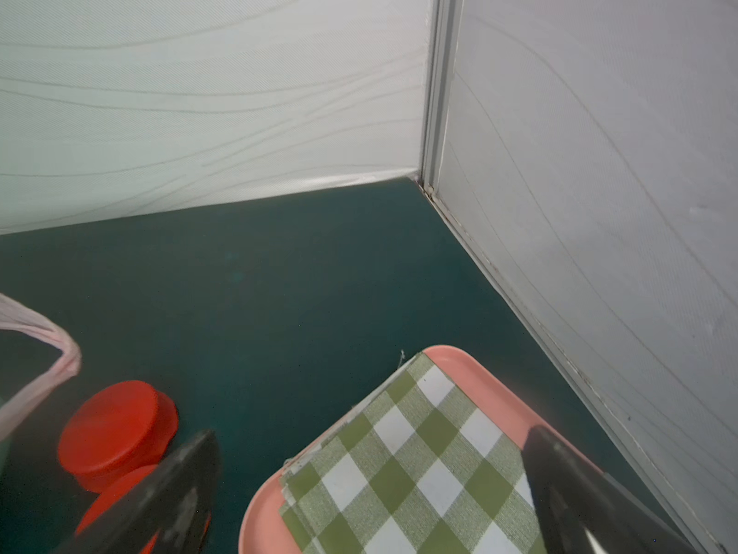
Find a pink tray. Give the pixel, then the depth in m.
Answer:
(455,357), 0.304 m

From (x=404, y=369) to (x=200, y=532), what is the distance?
221 mm

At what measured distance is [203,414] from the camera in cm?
27.4

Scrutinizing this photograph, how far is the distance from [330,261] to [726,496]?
405 millimetres

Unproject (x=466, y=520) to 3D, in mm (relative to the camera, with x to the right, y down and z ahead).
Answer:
(67, 157, 219)

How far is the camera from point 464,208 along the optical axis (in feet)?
1.727

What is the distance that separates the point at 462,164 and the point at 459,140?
3.7 centimetres

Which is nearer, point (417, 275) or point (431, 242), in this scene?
point (417, 275)

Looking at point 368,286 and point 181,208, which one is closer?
point 368,286

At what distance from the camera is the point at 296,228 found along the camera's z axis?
46.4 centimetres

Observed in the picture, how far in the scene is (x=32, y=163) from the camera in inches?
17.43

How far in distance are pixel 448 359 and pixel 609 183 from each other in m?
0.216

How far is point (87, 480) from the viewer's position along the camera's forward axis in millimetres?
222

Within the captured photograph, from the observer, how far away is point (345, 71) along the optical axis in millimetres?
469

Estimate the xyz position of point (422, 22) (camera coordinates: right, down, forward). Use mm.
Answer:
(80, -356, 458)

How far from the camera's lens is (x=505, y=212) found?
1.432 feet

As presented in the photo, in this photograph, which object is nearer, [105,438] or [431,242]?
[105,438]

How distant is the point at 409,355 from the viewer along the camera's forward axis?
0.317 metres
